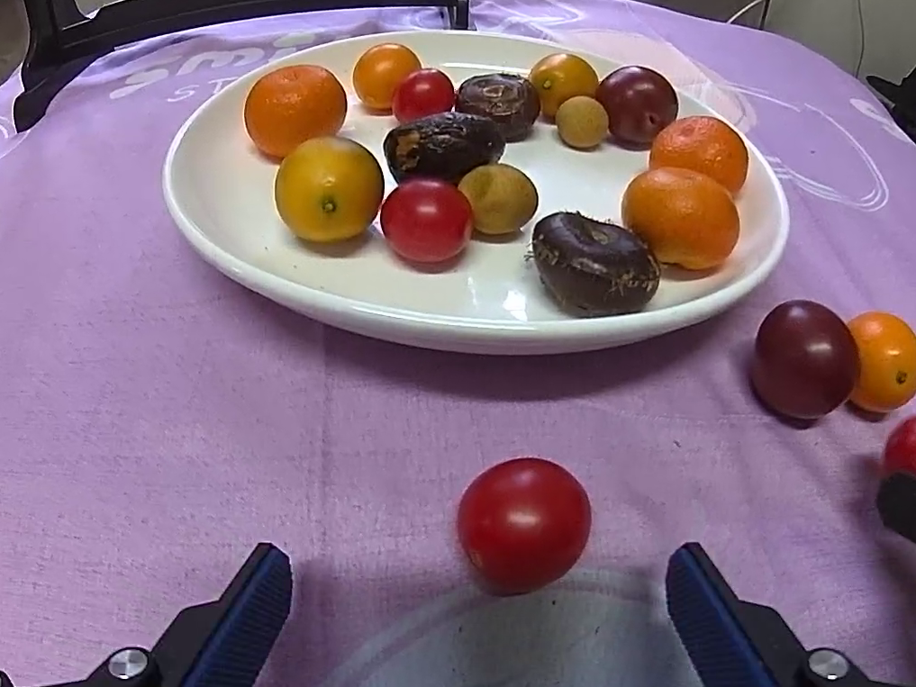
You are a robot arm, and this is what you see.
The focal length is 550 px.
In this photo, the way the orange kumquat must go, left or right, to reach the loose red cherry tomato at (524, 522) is left.
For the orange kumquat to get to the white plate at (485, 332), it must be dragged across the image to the left.
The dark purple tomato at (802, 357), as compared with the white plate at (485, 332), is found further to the right in the image.
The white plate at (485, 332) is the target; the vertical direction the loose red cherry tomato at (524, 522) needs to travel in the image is up.
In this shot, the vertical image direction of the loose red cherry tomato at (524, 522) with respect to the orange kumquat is down.
